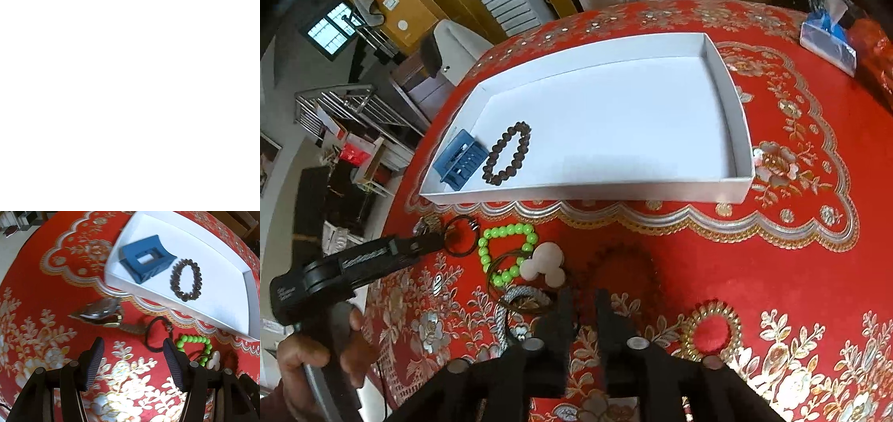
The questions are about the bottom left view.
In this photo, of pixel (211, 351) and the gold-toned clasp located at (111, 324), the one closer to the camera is the gold-toned clasp located at (111, 324).
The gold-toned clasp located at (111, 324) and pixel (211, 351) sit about 15.5 centimeters from each other.
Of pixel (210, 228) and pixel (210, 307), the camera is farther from pixel (210, 228).
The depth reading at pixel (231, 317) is 18.2 centimeters.
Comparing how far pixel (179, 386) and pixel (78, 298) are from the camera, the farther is pixel (78, 298).
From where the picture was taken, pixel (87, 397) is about 12.1 centimeters away.
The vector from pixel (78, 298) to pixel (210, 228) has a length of 41.4 centimeters.
